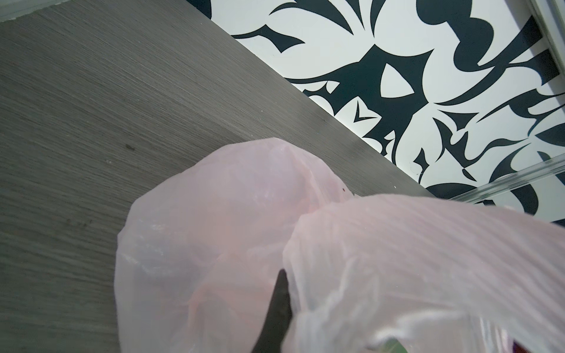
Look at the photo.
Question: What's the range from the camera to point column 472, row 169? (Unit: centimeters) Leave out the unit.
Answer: 71.1

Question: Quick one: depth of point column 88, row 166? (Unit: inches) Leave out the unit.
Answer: 7.2

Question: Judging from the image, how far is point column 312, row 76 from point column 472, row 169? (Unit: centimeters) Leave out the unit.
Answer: 66.9

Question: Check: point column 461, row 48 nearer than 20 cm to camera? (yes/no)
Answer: No

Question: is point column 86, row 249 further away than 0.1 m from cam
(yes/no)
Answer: Yes

